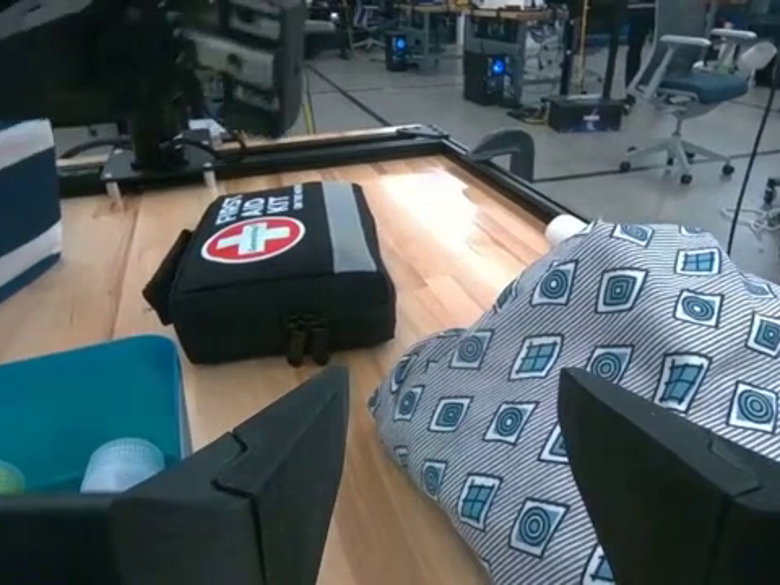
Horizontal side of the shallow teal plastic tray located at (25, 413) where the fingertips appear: right
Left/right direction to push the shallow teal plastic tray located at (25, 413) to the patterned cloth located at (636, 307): right.
